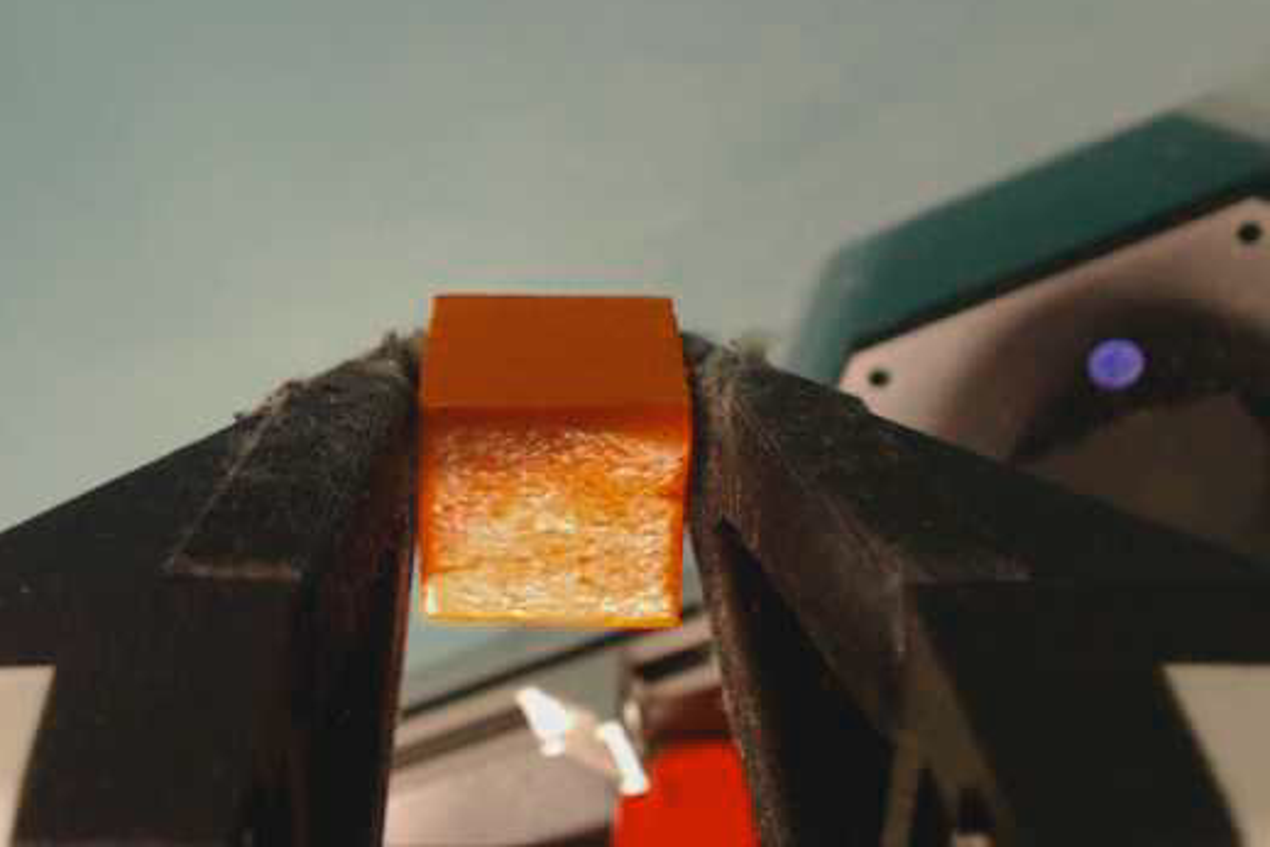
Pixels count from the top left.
the orange block near (556, 493) width: 22 mm.
